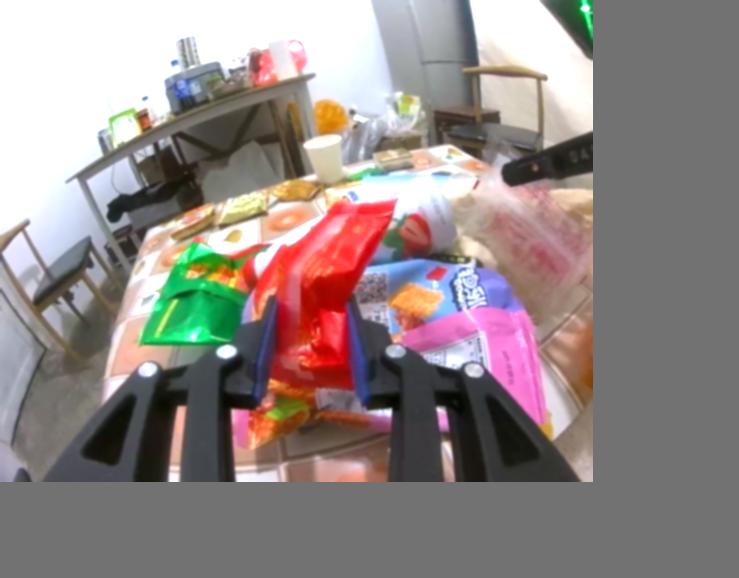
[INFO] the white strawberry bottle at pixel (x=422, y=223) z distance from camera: 17.5 cm
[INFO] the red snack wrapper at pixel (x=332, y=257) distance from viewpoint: 11.7 cm
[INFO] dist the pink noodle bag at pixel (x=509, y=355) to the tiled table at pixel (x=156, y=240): 58.9 cm
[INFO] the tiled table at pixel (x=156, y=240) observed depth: 50.9 cm
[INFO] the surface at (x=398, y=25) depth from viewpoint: 135.2 cm
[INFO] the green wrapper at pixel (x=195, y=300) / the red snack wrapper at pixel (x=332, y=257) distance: 15.7 cm
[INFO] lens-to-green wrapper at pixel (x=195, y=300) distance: 22.2 cm
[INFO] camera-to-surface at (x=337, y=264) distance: 11.3 cm
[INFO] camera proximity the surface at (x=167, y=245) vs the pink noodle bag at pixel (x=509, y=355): the pink noodle bag at pixel (x=509, y=355)
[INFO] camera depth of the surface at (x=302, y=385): 10.8 cm
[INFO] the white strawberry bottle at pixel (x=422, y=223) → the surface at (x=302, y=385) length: 13.6 cm
